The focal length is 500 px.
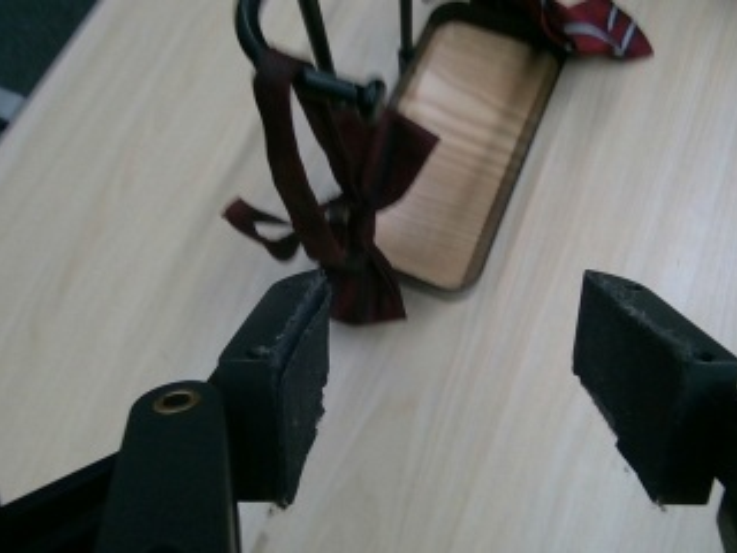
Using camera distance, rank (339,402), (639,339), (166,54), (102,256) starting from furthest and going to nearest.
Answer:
1. (166,54)
2. (102,256)
3. (339,402)
4. (639,339)

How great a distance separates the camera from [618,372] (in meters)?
0.082

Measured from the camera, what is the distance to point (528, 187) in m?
0.326

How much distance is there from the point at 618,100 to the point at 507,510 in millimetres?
279

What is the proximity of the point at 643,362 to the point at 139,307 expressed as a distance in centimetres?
33.0

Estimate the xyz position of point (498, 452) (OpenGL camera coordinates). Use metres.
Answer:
(0.076, -0.102, -0.283)

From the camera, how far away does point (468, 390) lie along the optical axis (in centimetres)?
29.6

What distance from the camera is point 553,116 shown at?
13.31 inches

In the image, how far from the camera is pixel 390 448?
0.294 meters

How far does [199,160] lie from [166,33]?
4.80 inches

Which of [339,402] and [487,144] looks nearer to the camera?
[339,402]

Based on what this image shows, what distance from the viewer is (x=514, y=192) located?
0.327m

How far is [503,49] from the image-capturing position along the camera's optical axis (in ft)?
1.141

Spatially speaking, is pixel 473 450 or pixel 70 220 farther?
pixel 70 220

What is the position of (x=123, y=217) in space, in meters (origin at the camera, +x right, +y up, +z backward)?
(-0.170, 0.041, -0.364)

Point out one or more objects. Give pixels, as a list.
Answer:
- dark maroon bow tie [342,217]

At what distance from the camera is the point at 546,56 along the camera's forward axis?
343 millimetres

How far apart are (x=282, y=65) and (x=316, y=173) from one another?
0.671ft
